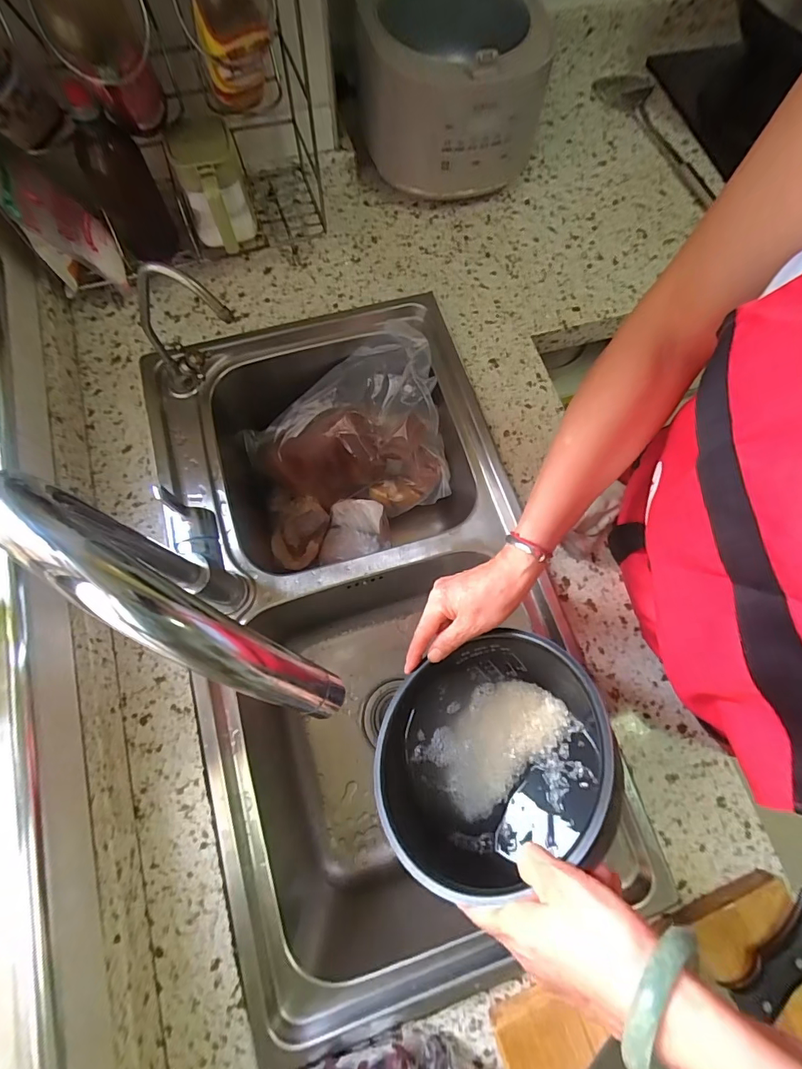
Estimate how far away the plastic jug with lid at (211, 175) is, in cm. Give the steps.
Edges: (187, 118), (237, 252)
Real size ≈ 17.3 cm
Size in pixels = sqrt((237 - 187)^2 + (252 - 118)^2) = 143 px
Focal length ≈ 450 px
Depth = focal length * real size / size in pixels = 450 * 17.3 / 143 = 54.4 cm
